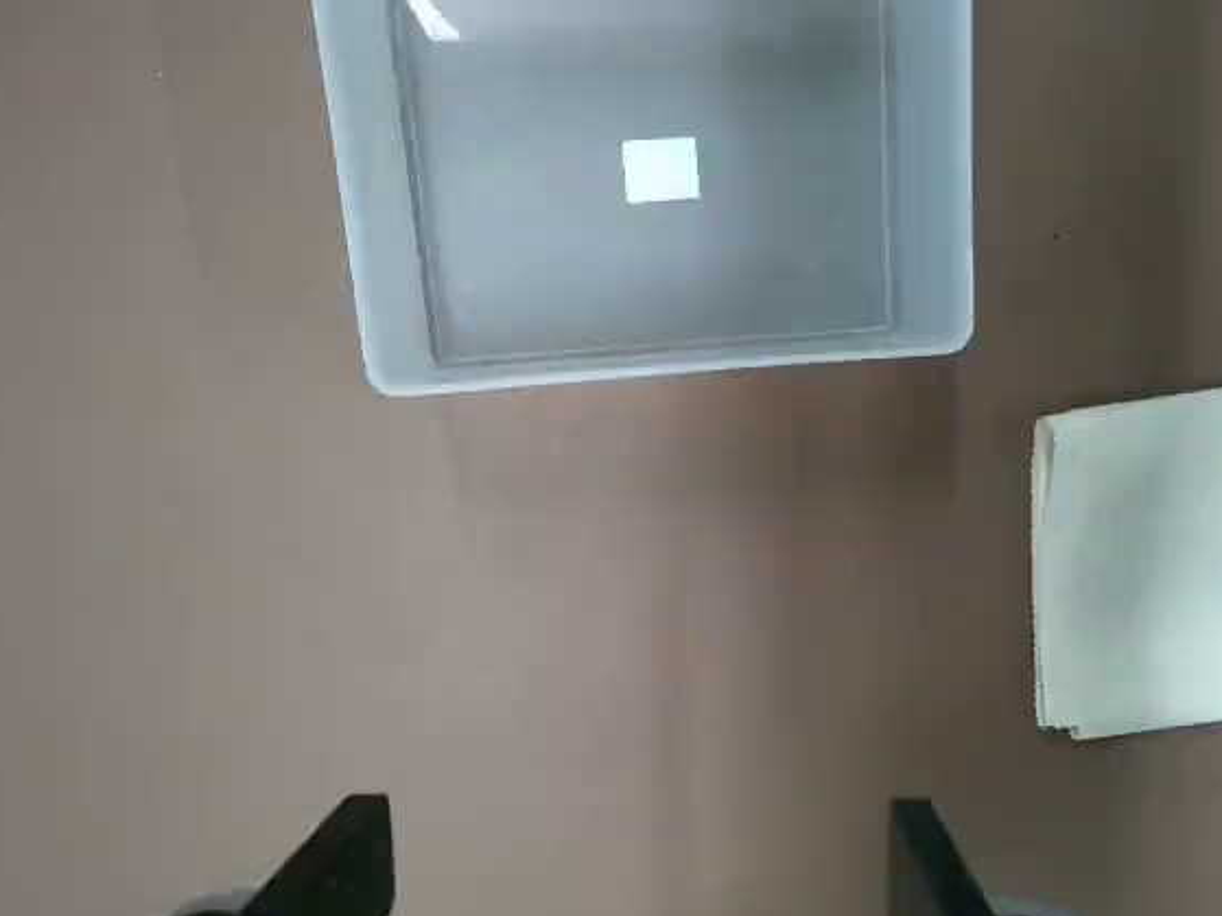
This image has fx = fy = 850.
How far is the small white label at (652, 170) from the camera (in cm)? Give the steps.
Actual span ~ 4.5 cm
Edges: (626, 172), (698, 168)
Span in the image = sqrt((698 - 626)**2 + (172 - 168)**2) = 72 px
Depth = focal length * actual span / span in the image = 850 * 4.5 / 72 = 53.1 cm
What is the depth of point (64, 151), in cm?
50.2
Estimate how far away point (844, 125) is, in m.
0.53
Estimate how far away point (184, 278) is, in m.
0.52
